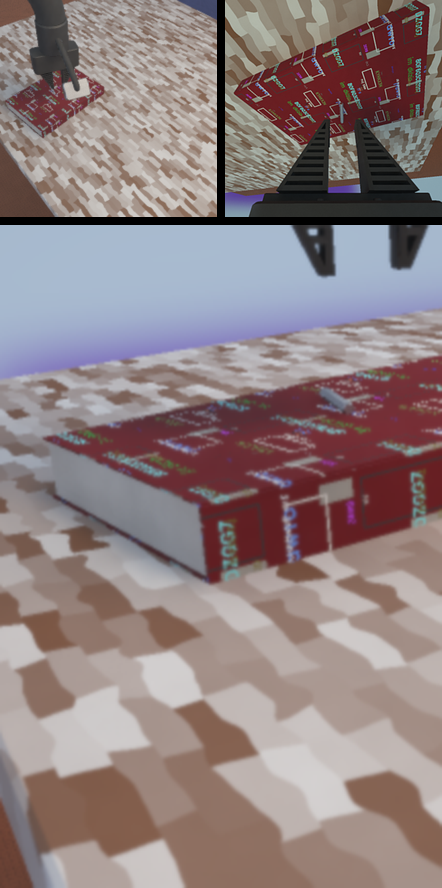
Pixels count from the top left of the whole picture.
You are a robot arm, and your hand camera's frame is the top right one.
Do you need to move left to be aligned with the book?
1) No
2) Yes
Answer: 1
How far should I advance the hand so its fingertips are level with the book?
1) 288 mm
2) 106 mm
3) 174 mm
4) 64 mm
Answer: 4
